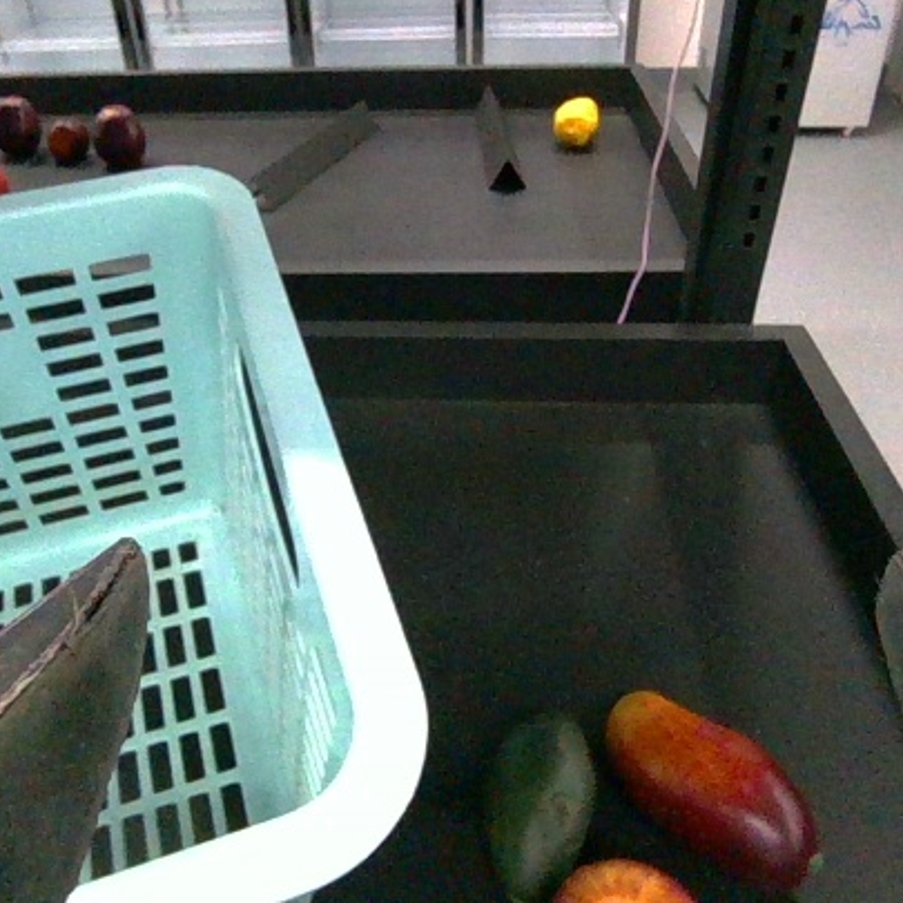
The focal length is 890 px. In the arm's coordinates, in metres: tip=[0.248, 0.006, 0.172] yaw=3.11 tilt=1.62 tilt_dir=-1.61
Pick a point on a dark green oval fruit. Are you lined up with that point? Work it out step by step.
Dark green oval fruit: at (540, 803)
Spot straight below the gripper: below the image
Offset right in the image ≈ 0.038 m
Offset up in the image ≈ 0.229 m
Image right, in the arm's axes = (cos(yaw), sin(yaw)) = (cos(3.11), sin(3.11)) = (-1.000, 0.032)
Image up, in the arm's axes = (-sin(yaw), cos(yaw)) = (-0.032, -1.000)
Move = offset right × image right + offset up × image up = 0.038 × (-1.000, 0.032) + 0.229 × (-0.032, -1.000) = (-0.045, -0.228) m
Target = tip + move = (0.248, 0.006) + (-0.045, -0.228) = (0.203, -0.222) m
Length of the move = √((-0.045)² + (-0.228)²) = 0.232 m
Lined up (within 0.02 m)? 0.232 ≥ 0.02, so no
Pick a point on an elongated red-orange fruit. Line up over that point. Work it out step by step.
Elongated red-orange fruit: at (707, 781)
Spot straight below the gripper: below the image
Offset right in the image ≈ 0.127 m
Offset up in the image ≈ 0.238 m
Image right, in the arm's axes = (cos(yaw), sin(yaw)) = (cos(3.11), sin(3.11)) = (-1.000, 0.032)
Image up, in the arm's axes = (-sin(yaw), cos(yaw)) = (-0.032, -1.000)
Move = offset right × image right + offset up × image up = 0.127 × (-1.000, 0.032) + 0.238 × (-0.032, -1.000) = (-0.135, -0.234) m
Target = tip + move = (0.248, 0.006) + (-0.135, -0.234) = (0.113, -0.228) m
Length of the move = √((-0.135)² + (-0.234)²) = 0.270 m
Lined up already (within 0.02 m)? 0.270 ≥ 0.02, so no
